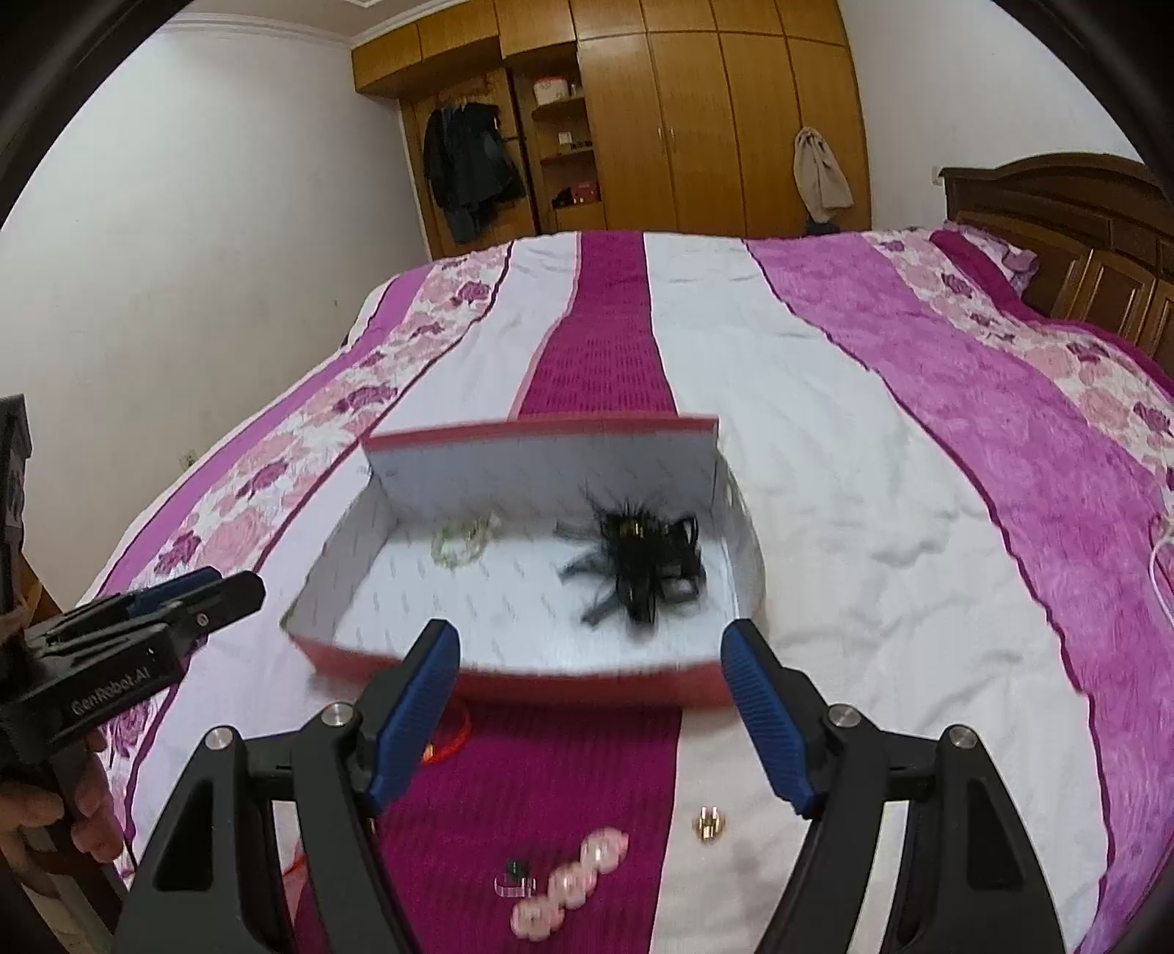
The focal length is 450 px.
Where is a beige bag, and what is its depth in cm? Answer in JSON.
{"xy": [825, 190], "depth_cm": 174.9}
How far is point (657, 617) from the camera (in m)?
0.262
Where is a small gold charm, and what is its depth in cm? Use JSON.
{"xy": [711, 823], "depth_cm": 16.1}
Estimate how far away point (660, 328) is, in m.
0.697
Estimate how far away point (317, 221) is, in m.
1.700
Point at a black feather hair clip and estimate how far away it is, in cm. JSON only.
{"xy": [650, 555], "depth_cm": 26.0}
